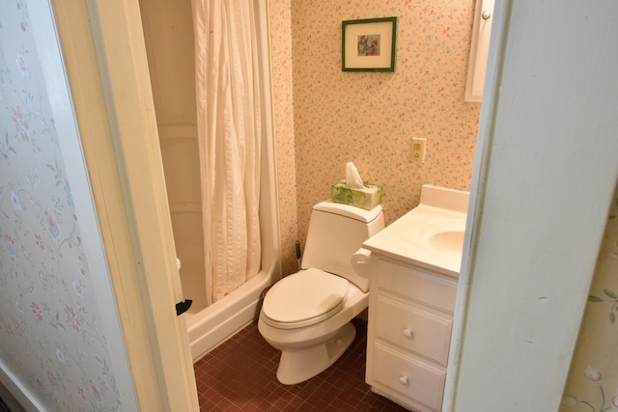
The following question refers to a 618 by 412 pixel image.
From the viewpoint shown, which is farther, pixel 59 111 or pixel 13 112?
pixel 13 112

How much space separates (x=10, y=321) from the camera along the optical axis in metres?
1.47

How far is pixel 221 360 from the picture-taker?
2.01m

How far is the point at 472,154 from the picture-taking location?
162cm

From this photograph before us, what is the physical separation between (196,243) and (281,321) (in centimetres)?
112

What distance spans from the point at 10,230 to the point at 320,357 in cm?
140

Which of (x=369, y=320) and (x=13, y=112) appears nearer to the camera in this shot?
(x=13, y=112)

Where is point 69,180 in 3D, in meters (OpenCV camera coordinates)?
(-0.47, -0.05, 0.74)

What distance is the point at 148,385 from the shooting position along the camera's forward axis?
879 mm

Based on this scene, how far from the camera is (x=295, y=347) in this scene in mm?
1760

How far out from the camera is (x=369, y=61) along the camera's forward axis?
181cm

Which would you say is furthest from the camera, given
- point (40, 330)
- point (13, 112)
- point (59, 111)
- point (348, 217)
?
point (348, 217)

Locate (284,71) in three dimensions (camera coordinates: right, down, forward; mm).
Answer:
(-135, -736, 2094)

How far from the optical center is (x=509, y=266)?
41 centimetres

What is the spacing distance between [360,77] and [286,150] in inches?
24.0

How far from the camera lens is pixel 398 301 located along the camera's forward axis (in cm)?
149

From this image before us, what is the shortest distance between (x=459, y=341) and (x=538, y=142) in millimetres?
256

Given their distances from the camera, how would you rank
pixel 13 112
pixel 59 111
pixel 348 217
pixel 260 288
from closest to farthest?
pixel 59 111, pixel 13 112, pixel 348 217, pixel 260 288

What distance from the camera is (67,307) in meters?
1.03

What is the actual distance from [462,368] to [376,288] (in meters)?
1.07

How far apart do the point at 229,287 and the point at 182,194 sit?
2.31ft

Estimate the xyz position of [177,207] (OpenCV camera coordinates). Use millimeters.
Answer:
(-868, 13, 2516)
